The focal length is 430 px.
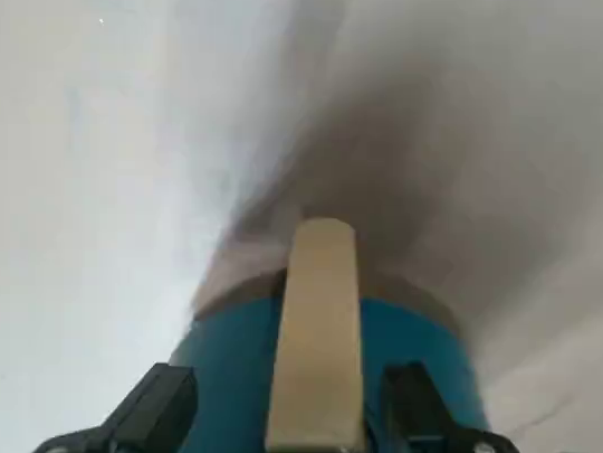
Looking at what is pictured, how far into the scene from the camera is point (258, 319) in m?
0.259

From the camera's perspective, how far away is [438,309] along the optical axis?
0.291 metres

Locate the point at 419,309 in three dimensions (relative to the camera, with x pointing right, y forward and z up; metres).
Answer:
(0.081, 0.292, -0.057)

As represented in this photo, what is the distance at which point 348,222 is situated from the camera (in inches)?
9.95

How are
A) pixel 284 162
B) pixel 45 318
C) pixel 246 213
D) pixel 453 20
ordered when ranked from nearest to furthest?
pixel 453 20 < pixel 284 162 < pixel 246 213 < pixel 45 318

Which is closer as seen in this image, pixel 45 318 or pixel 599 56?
pixel 599 56

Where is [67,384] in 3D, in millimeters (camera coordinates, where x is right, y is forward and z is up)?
(-201, 373, -136)

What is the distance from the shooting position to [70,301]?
0.310 meters

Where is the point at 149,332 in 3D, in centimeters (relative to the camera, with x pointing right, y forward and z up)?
(-11.4, 32.5, -7.9)

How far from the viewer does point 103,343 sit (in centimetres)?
33.6

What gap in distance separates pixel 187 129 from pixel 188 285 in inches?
4.48

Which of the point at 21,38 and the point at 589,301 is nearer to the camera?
the point at 21,38

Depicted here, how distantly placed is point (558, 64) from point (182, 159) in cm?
19.0

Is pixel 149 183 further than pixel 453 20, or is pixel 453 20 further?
pixel 149 183

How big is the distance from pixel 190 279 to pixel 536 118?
224mm

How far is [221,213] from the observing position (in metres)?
0.255

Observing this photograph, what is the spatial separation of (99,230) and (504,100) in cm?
23.9

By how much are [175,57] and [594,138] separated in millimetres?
209

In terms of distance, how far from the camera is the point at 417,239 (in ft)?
0.843

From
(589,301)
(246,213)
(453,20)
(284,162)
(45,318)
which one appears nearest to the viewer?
(453,20)

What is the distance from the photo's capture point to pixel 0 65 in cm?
21.3

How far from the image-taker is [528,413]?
35.8 cm

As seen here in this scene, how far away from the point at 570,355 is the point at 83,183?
0.351m
